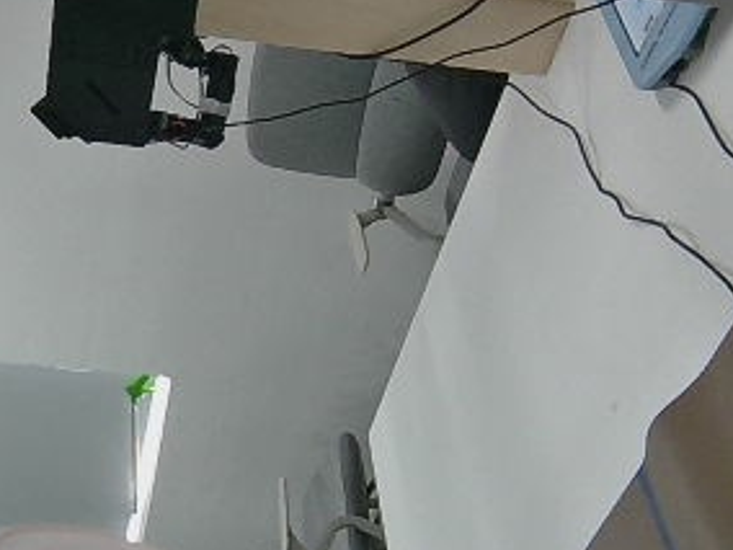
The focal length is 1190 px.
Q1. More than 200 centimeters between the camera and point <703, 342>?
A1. Nope

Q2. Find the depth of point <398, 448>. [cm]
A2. Somewhere near 173.3 centimeters.

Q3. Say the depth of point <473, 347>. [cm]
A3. 149.4 centimeters from the camera.

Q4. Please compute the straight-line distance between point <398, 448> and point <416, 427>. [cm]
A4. Looks like 8.0 centimeters.

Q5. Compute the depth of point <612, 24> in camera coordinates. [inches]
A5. Point <612, 24> sits about 45.8 inches away.

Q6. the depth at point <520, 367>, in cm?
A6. I'd say 135.2 centimeters.

